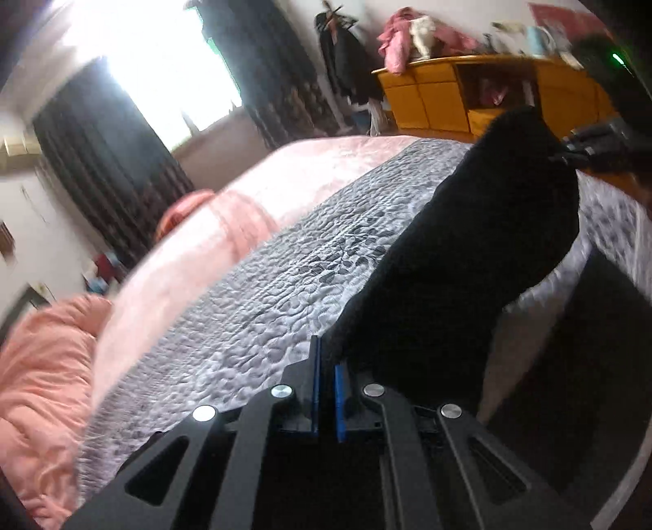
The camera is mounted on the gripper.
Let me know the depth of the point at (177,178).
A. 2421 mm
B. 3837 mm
A. 2421 mm
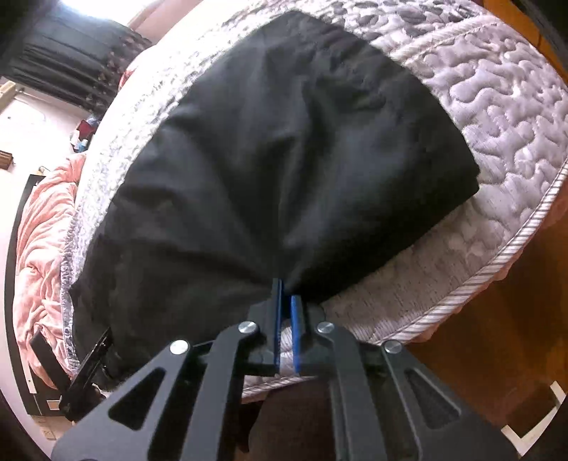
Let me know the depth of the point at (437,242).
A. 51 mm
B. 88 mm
B. 88 mm
